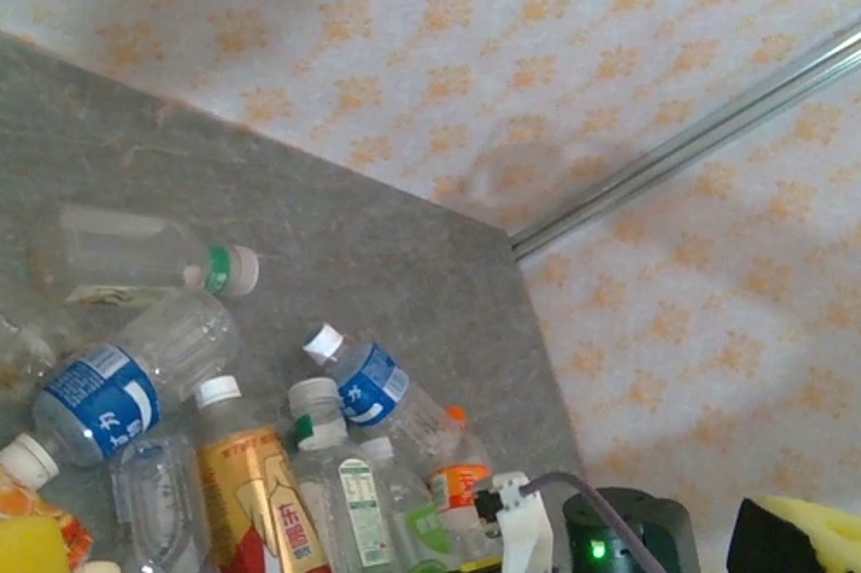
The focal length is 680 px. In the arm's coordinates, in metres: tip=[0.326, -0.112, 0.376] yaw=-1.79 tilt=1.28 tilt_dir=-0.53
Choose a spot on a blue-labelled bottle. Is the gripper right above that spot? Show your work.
Blue-labelled bottle: at (109, 396)
Spot straight below the gripper: below the picture
Offset right in the picture ≈ 0.059 m
Offset up in the picture ≈ 0.169 m
Picture right, in the arm's axes = (cos(yaw), sin(yaw)) = (cos(-1.79), sin(-1.79)) = (-0.217, -0.976)
Picture up, in the arm's axes = (-sin(yaw), cos(yaw)) = (0.976, -0.217)
Move = offset right * picture right + offset up * picture up = 0.059 * (-0.217, -0.976) + 0.169 * (0.976, -0.217) = (0.152, -0.094) m
Goal = tip + move = (0.326, -0.112) + (0.152, -0.094) = (0.478, -0.206) m
Distance to move = sqrt(0.152^2 + (-0.094)^2) = 0.179 m
Lined up (within 0.02 m)? 0.179 >= 0.02, so no
